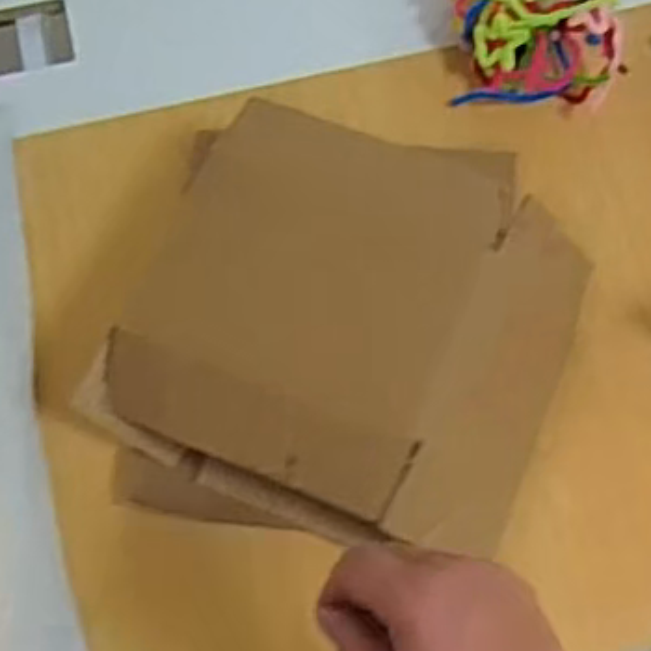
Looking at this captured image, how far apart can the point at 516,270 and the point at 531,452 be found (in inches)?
4.86

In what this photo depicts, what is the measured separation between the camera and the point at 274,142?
0.711 meters

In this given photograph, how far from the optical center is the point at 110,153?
0.820 m

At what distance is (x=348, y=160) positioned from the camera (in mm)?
702

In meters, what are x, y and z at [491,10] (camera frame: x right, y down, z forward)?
(0.131, -0.247, 0.812)

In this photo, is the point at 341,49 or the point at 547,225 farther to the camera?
the point at 341,49

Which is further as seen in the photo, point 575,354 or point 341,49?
point 341,49

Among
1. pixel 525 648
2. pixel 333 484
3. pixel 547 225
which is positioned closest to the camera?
pixel 525 648

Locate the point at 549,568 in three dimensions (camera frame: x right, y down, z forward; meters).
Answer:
(0.148, 0.160, 0.682)

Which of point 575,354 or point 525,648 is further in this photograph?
point 575,354

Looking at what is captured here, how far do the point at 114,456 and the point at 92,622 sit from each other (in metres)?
0.111

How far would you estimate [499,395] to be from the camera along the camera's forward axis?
0.679 metres

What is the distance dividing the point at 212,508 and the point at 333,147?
0.851 ft

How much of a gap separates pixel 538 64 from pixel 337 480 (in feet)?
1.275

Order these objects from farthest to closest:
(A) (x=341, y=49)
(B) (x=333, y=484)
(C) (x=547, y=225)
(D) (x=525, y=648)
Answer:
(A) (x=341, y=49) → (C) (x=547, y=225) → (B) (x=333, y=484) → (D) (x=525, y=648)

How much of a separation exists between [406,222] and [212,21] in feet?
1.061

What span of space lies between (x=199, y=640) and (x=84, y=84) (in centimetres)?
47.3

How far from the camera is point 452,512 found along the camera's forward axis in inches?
25.83

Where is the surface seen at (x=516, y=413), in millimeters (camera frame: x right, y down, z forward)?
(127, 59, 690)

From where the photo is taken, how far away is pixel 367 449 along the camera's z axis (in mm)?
636

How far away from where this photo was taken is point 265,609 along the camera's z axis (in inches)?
27.78

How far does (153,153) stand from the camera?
32.36 inches

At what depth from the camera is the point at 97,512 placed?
0.717m
